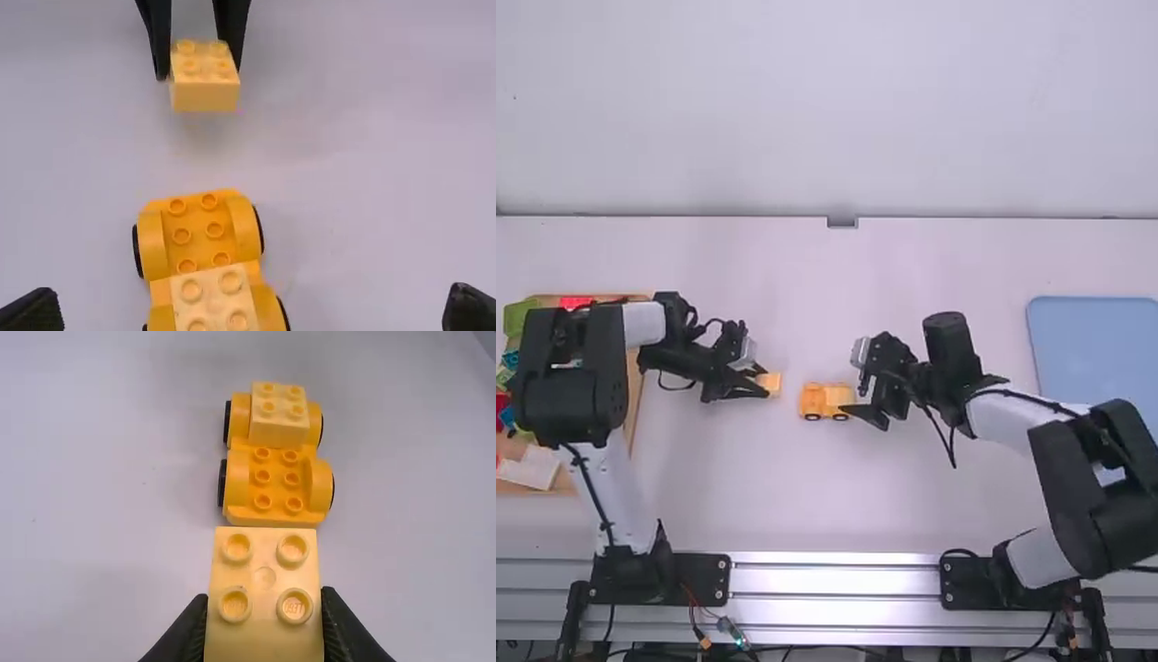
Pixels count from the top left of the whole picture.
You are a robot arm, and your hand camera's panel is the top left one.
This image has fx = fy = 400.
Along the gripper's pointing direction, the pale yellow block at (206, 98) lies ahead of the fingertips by 11.5 cm.
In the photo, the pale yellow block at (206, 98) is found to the left of the gripper.
